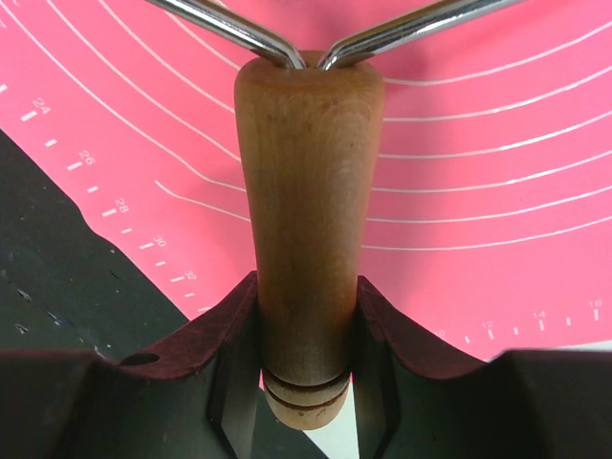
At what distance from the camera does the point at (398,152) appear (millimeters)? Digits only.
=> 121
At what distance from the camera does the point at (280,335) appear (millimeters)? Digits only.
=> 116
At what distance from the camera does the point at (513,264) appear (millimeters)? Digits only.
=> 143
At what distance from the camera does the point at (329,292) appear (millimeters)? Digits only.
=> 107
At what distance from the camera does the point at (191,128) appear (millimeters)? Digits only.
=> 124
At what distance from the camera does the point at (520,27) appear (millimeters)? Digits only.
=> 95
